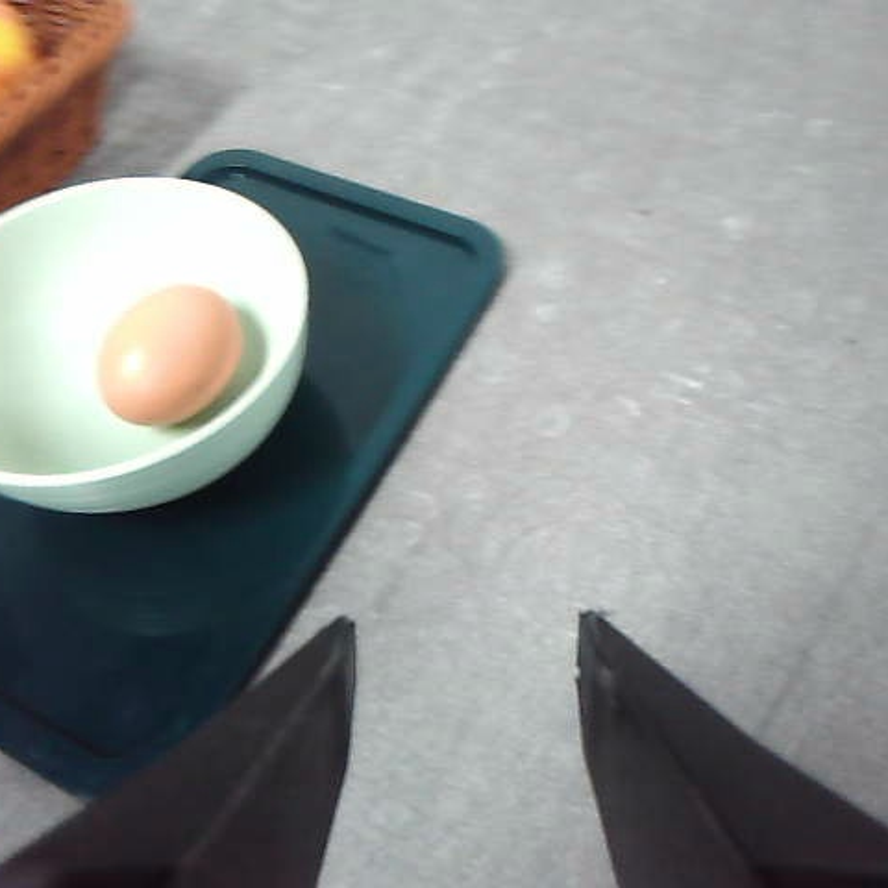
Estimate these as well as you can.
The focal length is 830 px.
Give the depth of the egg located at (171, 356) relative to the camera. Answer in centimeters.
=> 28 cm, roughly.
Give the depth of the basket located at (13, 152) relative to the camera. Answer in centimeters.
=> 36 cm, roughly.
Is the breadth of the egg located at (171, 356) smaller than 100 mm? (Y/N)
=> Y
